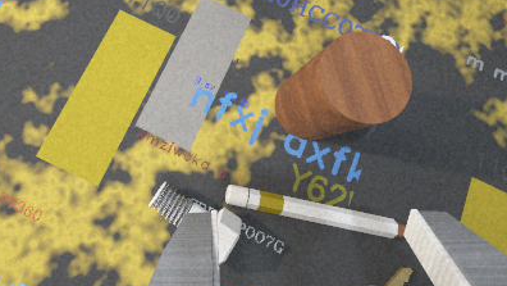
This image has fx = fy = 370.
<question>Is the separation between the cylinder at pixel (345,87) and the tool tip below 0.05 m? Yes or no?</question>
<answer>No.</answer>
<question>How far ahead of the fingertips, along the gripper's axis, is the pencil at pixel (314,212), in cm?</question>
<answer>6.7</answer>
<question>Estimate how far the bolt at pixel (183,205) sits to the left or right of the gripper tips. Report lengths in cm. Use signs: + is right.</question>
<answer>-4.4</answer>
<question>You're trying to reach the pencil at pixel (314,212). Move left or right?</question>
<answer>right</answer>
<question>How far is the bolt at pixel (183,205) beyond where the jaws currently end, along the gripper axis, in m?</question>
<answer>0.058</answer>
